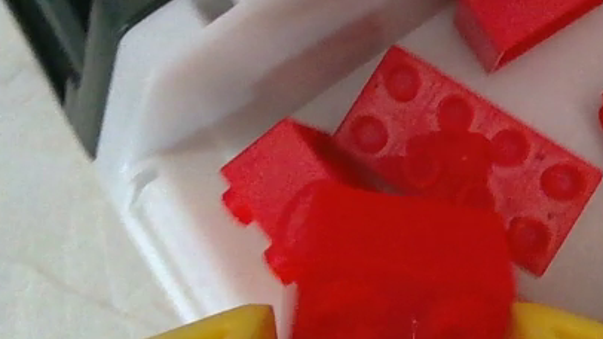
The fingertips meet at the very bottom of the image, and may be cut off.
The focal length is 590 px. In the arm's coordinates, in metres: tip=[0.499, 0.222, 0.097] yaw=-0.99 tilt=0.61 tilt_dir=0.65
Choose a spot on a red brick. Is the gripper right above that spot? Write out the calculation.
Red brick: pixel (391, 277)
Going straight down, the gripper lands at: (390, 335)
Gap right in the image ~ 0.000 m
Gap up in the image ~ 0.009 m
Image right, in the arm's axes = (cos(yaw), sin(yaw)) = (cos(-0.99), sin(-0.99)) = (0.549, -0.836)
Image up, in the arm's axes = (-sin(yaw), cos(yaw)) = (0.836, 0.549)
Move = gap right * image right + gap up * image up = 0.000 * (0.549, -0.836) + 0.009 * (0.836, 0.549) = (0.008, 0.005) m
New position = tip + move = (0.499, 0.222) + (0.008, 0.005) = (0.507, 0.227) m
Length of the move = sqrt(0.008**2 + 0.005**2) = 0.009 m
Lined up (within 0.02 m)? 0.009 < 0.02, so yes
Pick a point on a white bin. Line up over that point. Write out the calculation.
White bin: pixel (269, 39)
Going straight down, the gripper lands at: (390, 335)
Gap right in the image ~ -0.026 m
Gap up in the image ~ 0.054 m
Image right, in the arm's axes = (cos(yaw), sin(yaw)) = (cos(-0.99), sin(-0.99)) = (0.549, -0.836)
Image up, in the arm's axes = (-sin(yaw), cos(yaw)) = (0.836, 0.549)
Move = gap right * image right + gap up * image up = -0.026 * (0.549, -0.836) + 0.054 * (0.836, 0.549) = (0.031, 0.051) m
New position = tip + move = (0.499, 0.222) + (0.031, 0.051) = (0.530, 0.273) m
Length of the move = sqrt(0.031**2 + 0.051**2) = 0.060 m
Lined up already (within 0.02 m)? 0.060 >= 0.02, so no
